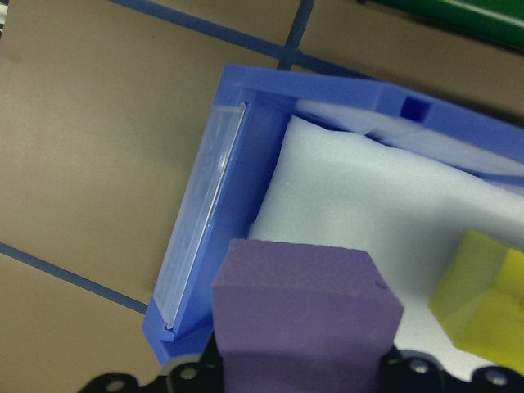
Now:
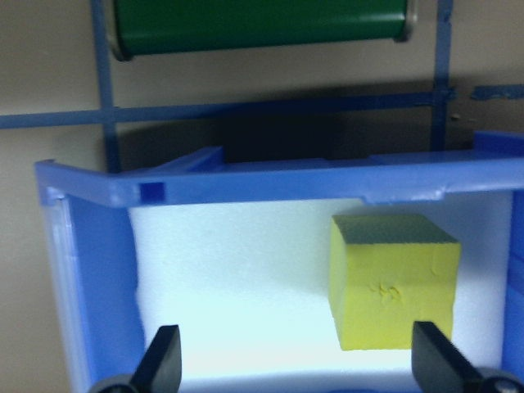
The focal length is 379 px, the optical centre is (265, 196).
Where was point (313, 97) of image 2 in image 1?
[486, 114]
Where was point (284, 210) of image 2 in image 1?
[425, 202]
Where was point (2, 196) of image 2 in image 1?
[156, 88]
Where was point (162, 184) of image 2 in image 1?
[426, 105]
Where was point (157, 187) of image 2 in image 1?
[420, 105]
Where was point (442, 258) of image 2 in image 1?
out of view
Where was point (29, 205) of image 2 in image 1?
[177, 105]
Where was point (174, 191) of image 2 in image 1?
[433, 116]
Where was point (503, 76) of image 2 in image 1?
out of view
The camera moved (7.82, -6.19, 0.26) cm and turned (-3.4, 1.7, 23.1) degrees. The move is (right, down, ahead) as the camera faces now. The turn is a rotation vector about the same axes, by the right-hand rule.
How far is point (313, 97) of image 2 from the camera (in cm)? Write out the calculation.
In image 1: (486, 114)
Lens distortion: small
Without the rotation = (486, 114) rotated by (3.4, -1.7, -23.1) degrees = (422, 13)
Parallax in x = 422 - 313 = 109 px
Pixels from centre = 422 - 265 = 157 px
Depth = (focal length · move right - pixels from centre · move ahead) / parallax = (379 · 7.82 - 157 · 0.26) / 109 = (2963.78 - 40.82) / 109 = 2922.96 / 109 = 26.8 cm
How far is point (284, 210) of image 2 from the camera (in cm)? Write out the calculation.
In image 1: (425, 202)
Lens distortion: small
Without the rotation = (425, 202) rotated by (3.4, -1.7, -23.1) degrees = (398, 119)
Parallax in x = 398 - 284 = 114 px
Pixels from centre = 398 - 265 = 133 px
Depth = (focal length · move right - pixels from centre · move ahead) / parallax = (379 · 7.82 - 133 · 0.26) / 114 = (2963.78 - 34.58) / 114 = 2929.2 / 114 = 25.7 cm
